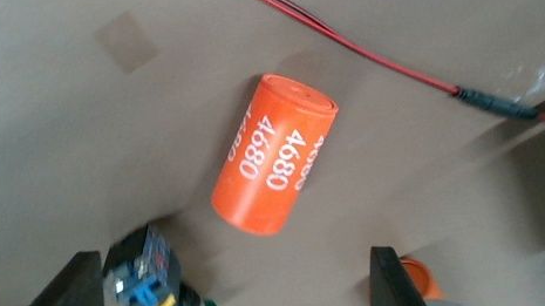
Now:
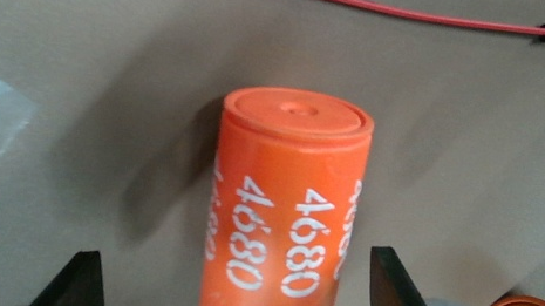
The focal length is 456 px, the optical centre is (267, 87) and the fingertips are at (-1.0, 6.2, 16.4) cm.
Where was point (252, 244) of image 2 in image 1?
[258, 152]
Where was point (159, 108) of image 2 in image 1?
[223, 72]
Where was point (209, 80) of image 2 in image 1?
[254, 64]
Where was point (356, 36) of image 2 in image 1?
[343, 63]
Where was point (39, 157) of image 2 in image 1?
[150, 81]
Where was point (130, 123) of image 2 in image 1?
[205, 76]
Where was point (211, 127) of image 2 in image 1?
[248, 91]
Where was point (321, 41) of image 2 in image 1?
[322, 60]
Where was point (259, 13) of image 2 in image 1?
[292, 36]
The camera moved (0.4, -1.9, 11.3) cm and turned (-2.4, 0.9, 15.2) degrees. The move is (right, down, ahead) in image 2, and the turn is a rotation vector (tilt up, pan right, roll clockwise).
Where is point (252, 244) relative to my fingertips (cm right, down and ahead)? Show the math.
Match in image 1: (258, 152)
Lens distortion: small
Without the rotation = (258, 152) rotated by (2.4, -0.9, -15.2) degrees = (266, 134)
Shift in y = 134 − 244 = -110 px
Pixels from centre = 134 − 87 = 47 px
Depth = (focal length × move down − pixels from centre × move ahead) / shift = (456 × (-1.9) − 47 × 11.3) / (-110) = (-866.4 − 531.1) / (-110) = -1397.5 / (-110) = 12.7 cm
Right of the camera = (x − centre x) × depth / focal length = (252 − 267) × 12.7 / 456 = -0.4 cm
Down from the camera = (y − centre y) × depth / focal length = (244 − 87) × 12.7 / 456 = 4.4 cm
Offset = (right, down, depth) − fingertips = (-0.4, 4.4, 12.7) − (-1.0, 6.2, 16.4) = (0.6, -1.8, -3.7) cm
Between the fingers? no
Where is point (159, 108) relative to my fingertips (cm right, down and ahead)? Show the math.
Match in image 1: (223, 72)
Lens distortion: small
Without the rotation = (223, 72) rotated by (2.4, -0.9, -15.2) degrees = (211, 66)
Shift in x = 211 − 159 = 52 px
Pixels from centre = 211 − 267 = -56 px
Depth = (focal length × move right − pixels from centre × move ahead) / shift = (456 × 0.4 − (-56) × 11.3) / 52 = (182.4 − (-632.8)) / 52 = 815.2 / 52 = 15.7 cm
Right of the camera = (x − centre x) × depth / focal length = (159 − 267) × 15.7 / 456 = -3.7 cm
Down from the camera = (y − centre y) × depth / focal length = (108 − 87) × 15.7 / 456 = 0.7 cm
Offset = (right, down, depth) − fingertips = (-3.7, 0.7, 15.7) − (-1.0, 6.2, 16.4) = (-2.7, -5.5, -0.7) cm
Between the fingers? no
